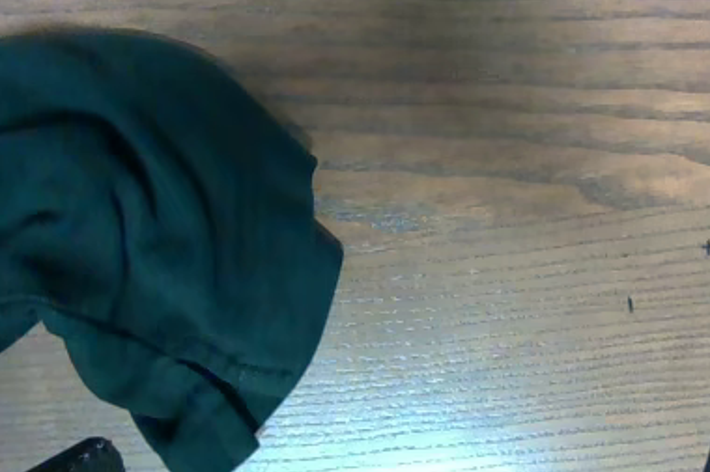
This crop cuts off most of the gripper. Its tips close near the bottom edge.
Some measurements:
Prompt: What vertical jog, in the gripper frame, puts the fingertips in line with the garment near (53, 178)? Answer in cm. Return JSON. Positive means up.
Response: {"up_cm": 1.1}

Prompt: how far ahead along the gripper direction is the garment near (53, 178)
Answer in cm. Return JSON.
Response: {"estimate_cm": 10.7}

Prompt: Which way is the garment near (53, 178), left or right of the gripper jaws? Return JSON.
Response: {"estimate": "left"}

